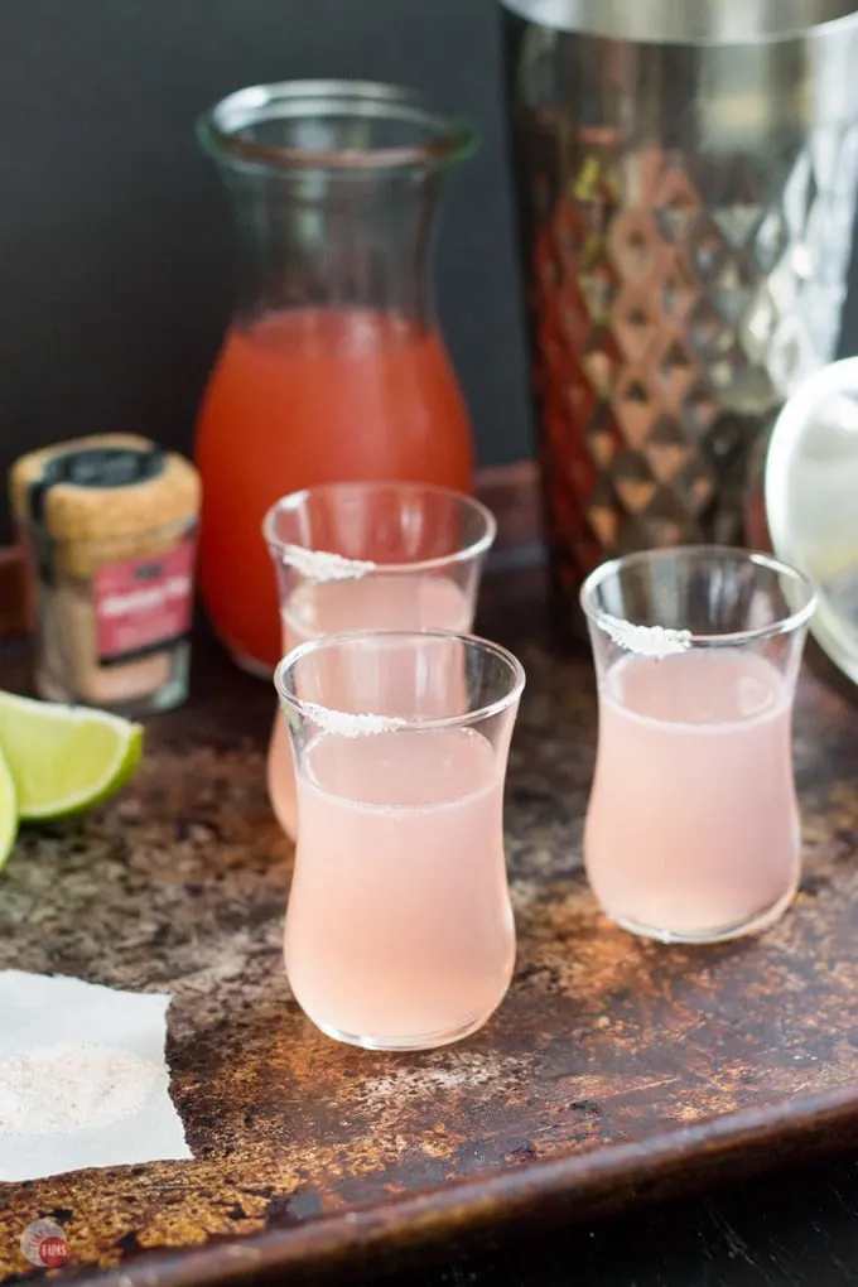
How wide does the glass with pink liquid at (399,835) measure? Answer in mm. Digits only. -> 40
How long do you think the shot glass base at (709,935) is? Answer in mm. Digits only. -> 35
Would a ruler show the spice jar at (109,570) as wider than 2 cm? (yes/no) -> yes
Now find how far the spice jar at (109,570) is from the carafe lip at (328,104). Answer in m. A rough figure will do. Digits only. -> 0.13
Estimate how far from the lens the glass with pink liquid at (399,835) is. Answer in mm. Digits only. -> 550
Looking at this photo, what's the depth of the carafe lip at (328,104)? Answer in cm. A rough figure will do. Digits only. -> 70
